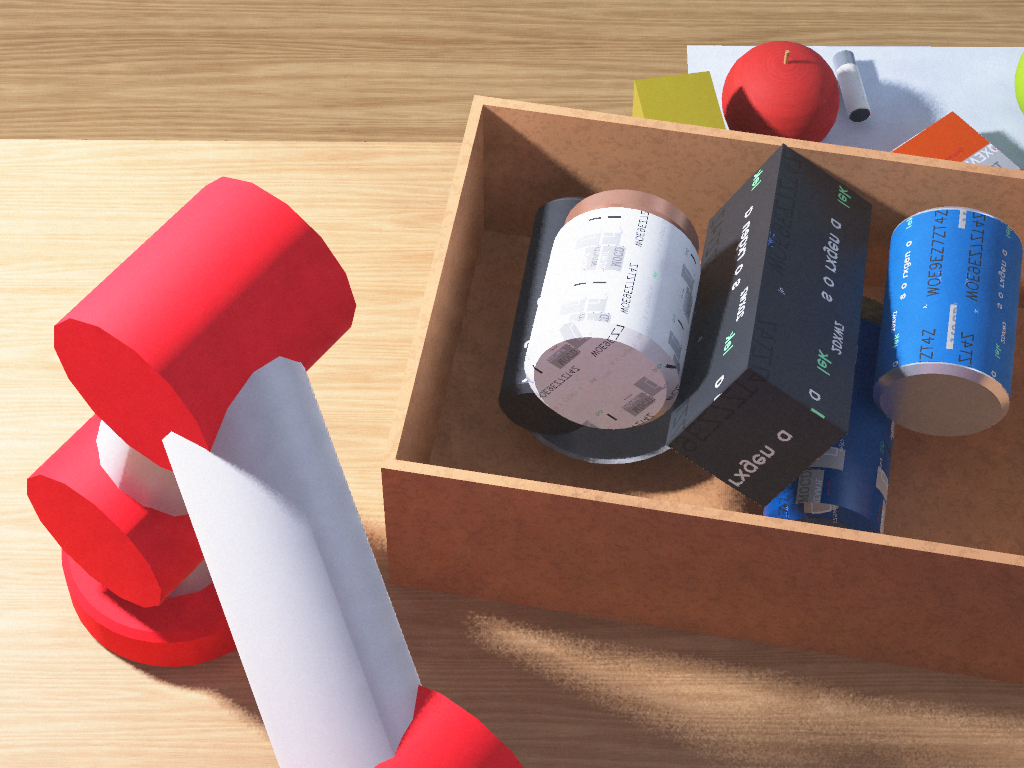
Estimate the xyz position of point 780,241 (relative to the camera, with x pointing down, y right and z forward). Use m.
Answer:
(-0.077, 0.145, 1.319)

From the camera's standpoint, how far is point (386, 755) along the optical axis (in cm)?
105.6

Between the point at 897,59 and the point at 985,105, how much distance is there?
0.066 meters

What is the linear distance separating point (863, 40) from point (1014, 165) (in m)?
1.095

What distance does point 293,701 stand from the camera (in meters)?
1.061

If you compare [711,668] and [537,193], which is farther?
[537,193]

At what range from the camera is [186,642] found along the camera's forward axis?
1305 mm

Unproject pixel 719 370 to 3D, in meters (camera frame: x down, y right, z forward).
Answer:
(-0.007, 0.108, 1.262)

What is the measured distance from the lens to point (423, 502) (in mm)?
1281

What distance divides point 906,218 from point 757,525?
0.871 feet

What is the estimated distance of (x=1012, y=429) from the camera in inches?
55.74

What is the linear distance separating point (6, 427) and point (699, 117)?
44.8cm

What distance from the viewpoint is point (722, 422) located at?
49.36 inches

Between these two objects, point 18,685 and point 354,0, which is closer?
point 18,685

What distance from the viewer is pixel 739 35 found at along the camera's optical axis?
2572 millimetres

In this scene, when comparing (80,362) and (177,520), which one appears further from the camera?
(177,520)

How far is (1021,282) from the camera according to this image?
1.446 meters
